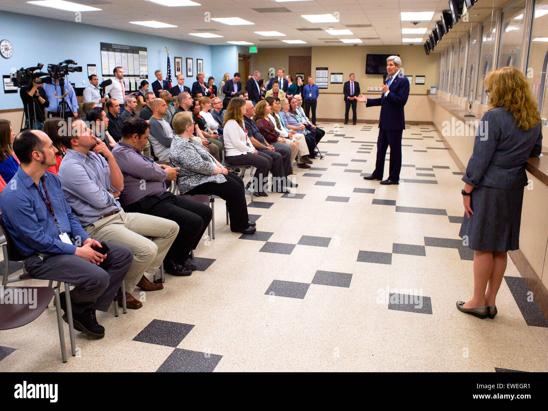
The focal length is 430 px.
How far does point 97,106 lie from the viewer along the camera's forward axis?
365cm

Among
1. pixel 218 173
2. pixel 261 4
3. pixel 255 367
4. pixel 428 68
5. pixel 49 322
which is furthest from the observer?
pixel 428 68

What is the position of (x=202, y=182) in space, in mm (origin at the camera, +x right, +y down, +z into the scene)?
(-646, -206, 3863)

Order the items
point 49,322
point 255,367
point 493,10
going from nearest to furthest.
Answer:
1. point 255,367
2. point 49,322
3. point 493,10

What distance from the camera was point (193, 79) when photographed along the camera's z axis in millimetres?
16567

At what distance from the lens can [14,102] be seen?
921 cm

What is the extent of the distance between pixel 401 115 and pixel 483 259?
3.73 meters

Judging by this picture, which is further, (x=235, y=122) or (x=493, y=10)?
(x=493, y=10)

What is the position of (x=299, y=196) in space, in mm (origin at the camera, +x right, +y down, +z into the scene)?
(334, -112, 5536)

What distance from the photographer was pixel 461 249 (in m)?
3.75

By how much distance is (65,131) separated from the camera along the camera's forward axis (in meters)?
2.57

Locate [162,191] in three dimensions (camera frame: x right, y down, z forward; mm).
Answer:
(-863, -106, 3296)

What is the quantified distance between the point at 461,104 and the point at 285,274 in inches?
310

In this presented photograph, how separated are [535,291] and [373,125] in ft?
41.1

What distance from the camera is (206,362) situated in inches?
87.2

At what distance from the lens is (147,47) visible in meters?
13.5

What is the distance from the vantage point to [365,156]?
8428 millimetres

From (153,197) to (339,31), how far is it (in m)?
10.9

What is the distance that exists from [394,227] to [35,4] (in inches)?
313

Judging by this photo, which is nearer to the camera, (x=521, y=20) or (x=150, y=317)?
(x=150, y=317)

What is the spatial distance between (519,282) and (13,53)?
10.1m

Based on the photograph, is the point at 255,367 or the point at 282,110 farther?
the point at 282,110

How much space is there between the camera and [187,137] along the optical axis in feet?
12.5
